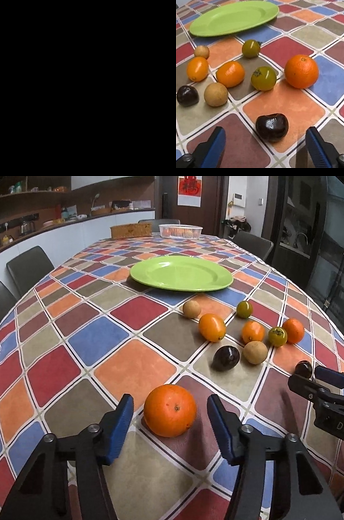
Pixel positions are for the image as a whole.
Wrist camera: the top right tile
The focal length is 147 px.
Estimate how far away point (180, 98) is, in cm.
15.2
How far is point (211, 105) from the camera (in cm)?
15.2
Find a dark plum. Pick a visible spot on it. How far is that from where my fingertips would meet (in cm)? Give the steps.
Where the fingertips would meet: at (266, 129), depth ~ 12.9 cm
Dark plum: at (271, 124), depth ~ 12.0 cm
Forward = object depth - fingertip depth = 12.0 - 12.9 = -0.9 cm
Right of the fingertips ~ 0.4 cm
Down from the fingertips ~ -0.7 cm
Total distance = sqrt(forward**2 + right**2 + down**2) = sqrt((-0.9)**2 + 0.4**2 + (-0.7)**2) = 1.2 cm
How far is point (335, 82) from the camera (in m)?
0.17
